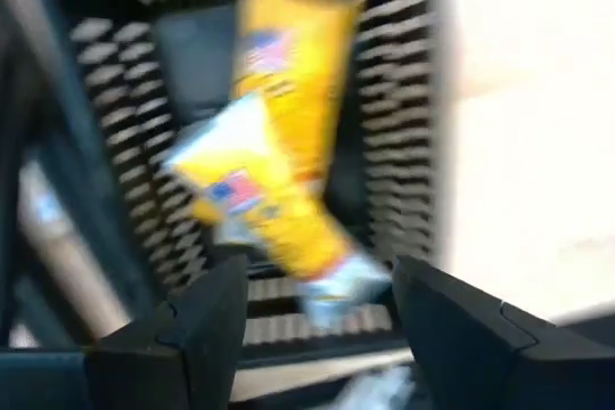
### What's the hand-relative offset to the yellow packet at pixel x=296, y=32?
Options: left 6 millimeters, then up 68 millimeters, then forward 36 millimeters | left 6 millimeters, then down 68 millimeters, then forward 36 millimeters
left 6 millimeters, then up 68 millimeters, then forward 36 millimeters

